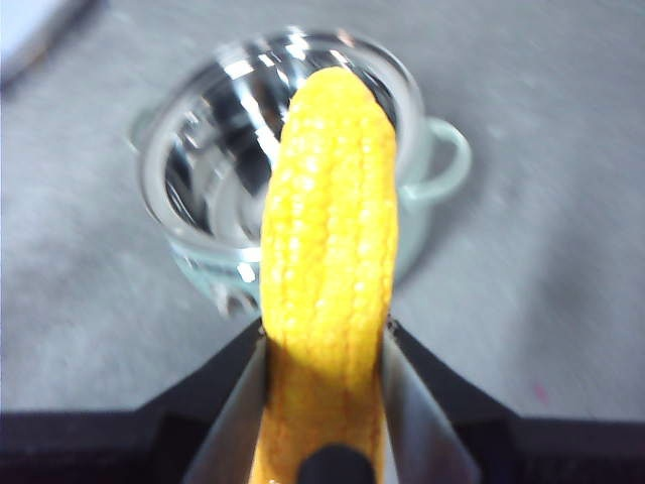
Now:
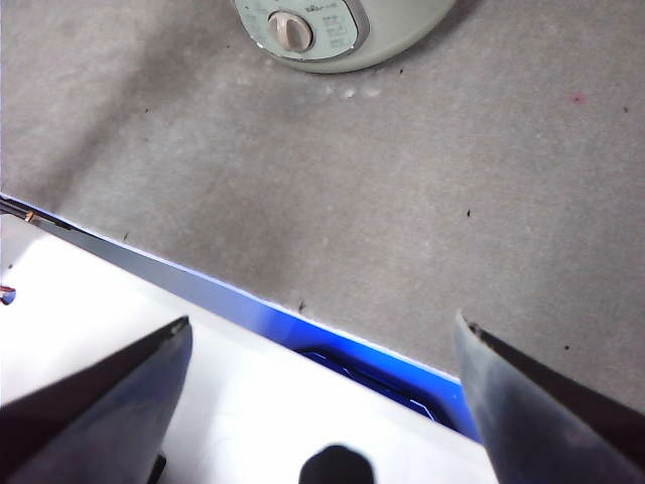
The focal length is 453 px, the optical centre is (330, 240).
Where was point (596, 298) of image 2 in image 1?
out of view
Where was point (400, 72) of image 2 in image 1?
hidden
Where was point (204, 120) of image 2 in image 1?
[133, 345]
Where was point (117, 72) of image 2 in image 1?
[47, 268]
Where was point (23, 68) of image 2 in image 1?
out of view
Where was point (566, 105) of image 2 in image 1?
[524, 394]
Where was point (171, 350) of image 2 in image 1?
on the gripper
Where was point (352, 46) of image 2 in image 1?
hidden
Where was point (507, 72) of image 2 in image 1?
[461, 341]
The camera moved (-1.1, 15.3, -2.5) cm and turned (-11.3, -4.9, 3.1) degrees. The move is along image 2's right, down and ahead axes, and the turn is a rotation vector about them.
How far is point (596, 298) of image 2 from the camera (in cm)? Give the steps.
Match in image 1: out of view, so can't triangulate
Depth ~ 32.6 cm
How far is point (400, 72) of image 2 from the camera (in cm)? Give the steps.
Match in image 1: hidden, so can't triangulate
Depth ~ 44.4 cm
